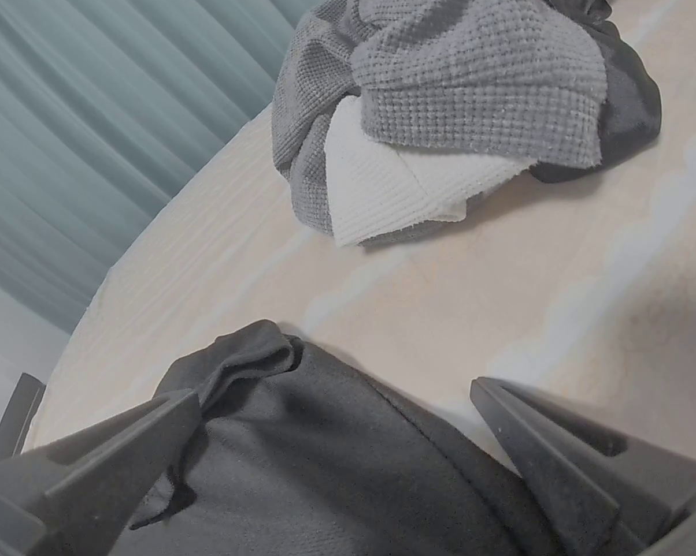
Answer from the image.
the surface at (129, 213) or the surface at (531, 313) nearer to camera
surface at (531, 313)
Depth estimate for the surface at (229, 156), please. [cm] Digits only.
67.0
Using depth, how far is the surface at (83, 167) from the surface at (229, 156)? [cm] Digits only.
115.2
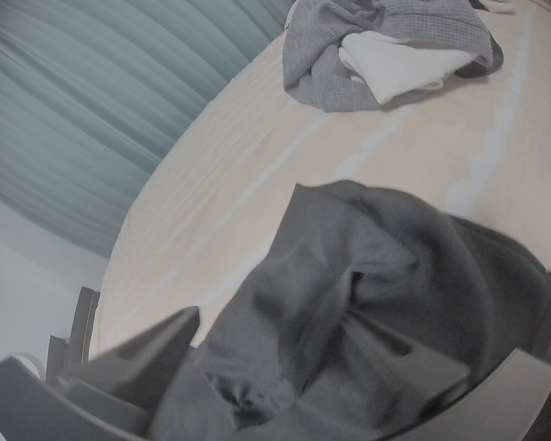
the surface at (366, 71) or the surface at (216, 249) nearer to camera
surface at (366, 71)
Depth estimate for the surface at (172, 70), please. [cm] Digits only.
83.3
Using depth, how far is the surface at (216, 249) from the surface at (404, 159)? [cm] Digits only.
18.9
